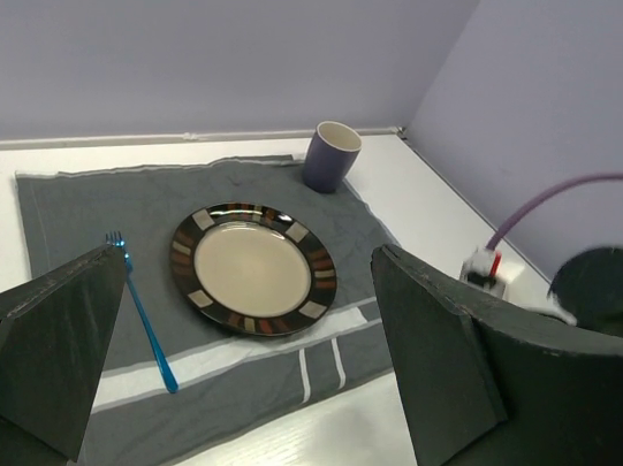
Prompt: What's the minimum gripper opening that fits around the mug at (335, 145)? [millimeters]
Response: 76 mm

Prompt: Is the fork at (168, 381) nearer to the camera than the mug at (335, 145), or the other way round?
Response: The fork

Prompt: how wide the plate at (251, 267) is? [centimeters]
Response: 22 cm

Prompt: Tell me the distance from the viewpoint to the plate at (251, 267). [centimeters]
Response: 59 cm

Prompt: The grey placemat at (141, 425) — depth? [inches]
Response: 16 in

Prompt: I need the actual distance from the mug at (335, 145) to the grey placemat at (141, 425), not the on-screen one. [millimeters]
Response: 520 mm

